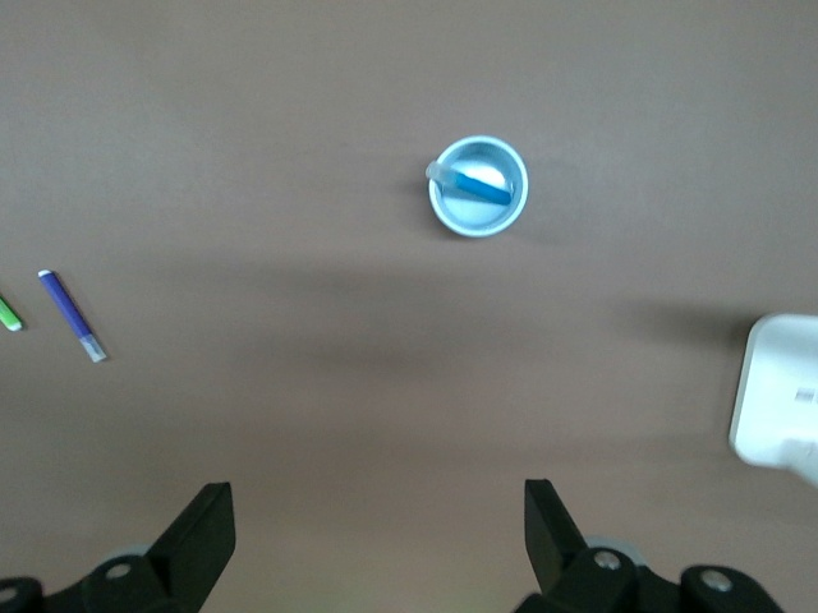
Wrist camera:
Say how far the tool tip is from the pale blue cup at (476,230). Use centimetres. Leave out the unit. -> 35.0
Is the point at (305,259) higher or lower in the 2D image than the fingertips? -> higher
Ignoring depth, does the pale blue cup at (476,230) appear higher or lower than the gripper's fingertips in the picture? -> higher
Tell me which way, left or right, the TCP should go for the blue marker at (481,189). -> right
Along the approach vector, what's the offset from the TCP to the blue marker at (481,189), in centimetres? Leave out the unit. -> 34.8
